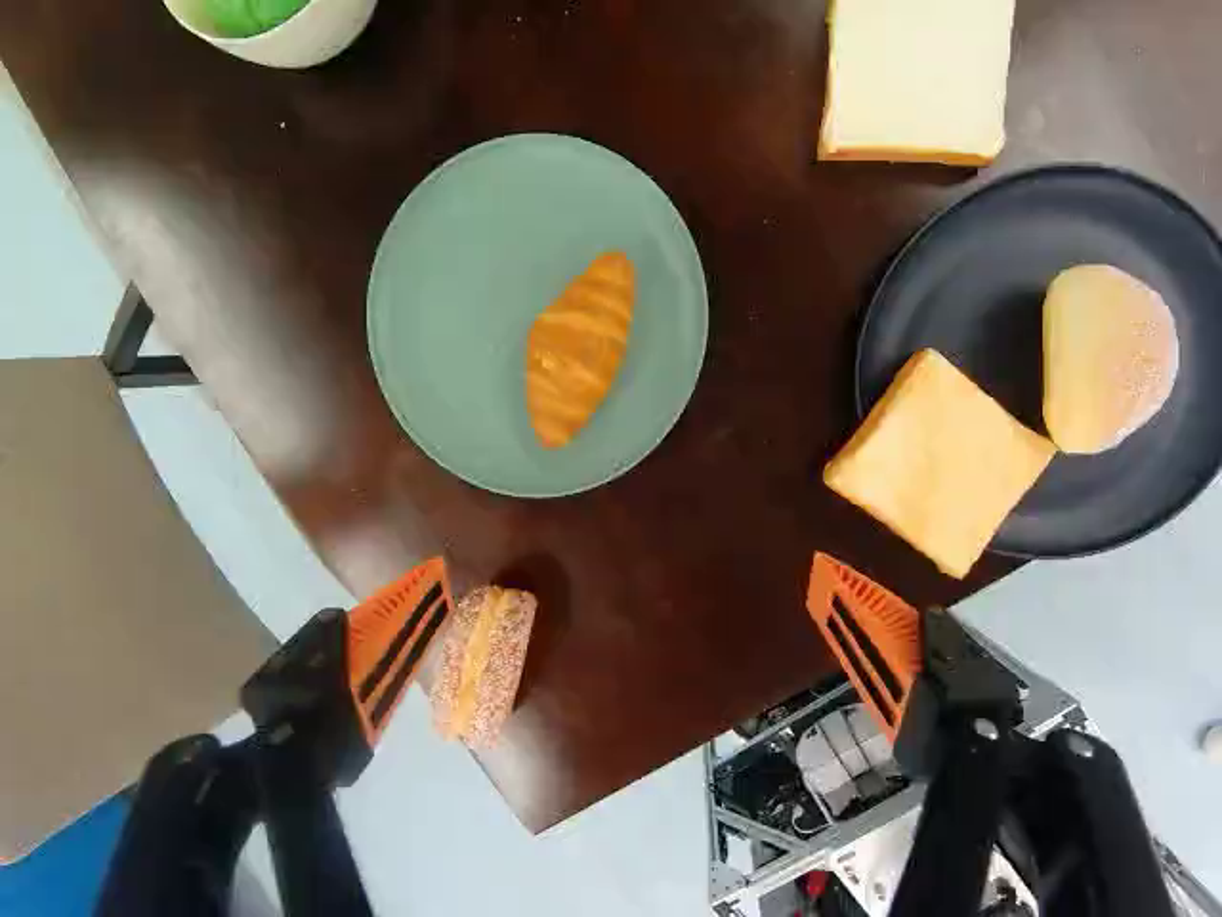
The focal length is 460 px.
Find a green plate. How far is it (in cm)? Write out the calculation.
Position in the image: (426, 318)
Endpoints: (537, 134), (537, 497)
Apparent size = 497 - 134 = 363 px
True size ~ 25.4 cm
Depth = focal length * true size / apparent size = 460 * 25.4 / 363 = 32.2 cm
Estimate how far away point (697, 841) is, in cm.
121.2
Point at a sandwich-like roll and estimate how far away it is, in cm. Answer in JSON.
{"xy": [487, 663], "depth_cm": 32.8}
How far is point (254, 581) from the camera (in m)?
1.257
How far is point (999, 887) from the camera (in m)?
0.554
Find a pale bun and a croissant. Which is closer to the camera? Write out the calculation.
Pale bun: pixel (1108, 356), depth ~ 25.1 cm
Croissant: pixel (579, 348), depth ~ 30.1 cm
Comparison: 25.1 < 30.1
Closer: pale bun
